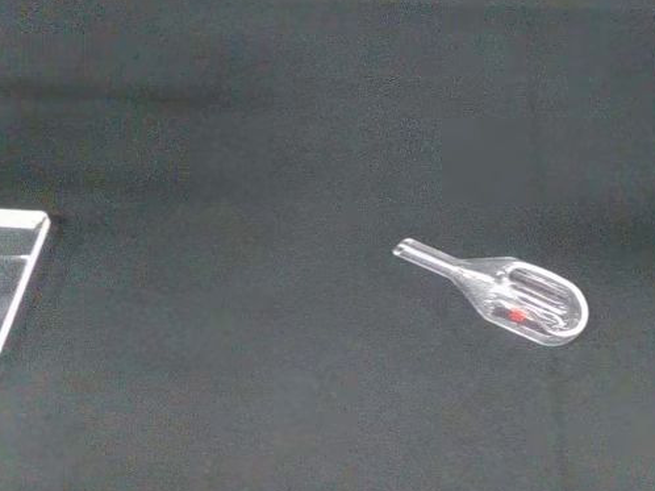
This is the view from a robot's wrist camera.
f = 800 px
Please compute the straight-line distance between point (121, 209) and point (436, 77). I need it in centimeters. ~22.0 cm
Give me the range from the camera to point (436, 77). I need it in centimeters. ~53.4 cm
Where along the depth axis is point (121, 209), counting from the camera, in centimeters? ~47.4 cm
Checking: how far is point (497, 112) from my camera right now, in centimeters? ~51.3 cm
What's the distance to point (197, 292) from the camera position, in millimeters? ~437 mm
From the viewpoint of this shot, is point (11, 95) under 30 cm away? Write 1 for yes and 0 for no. 0
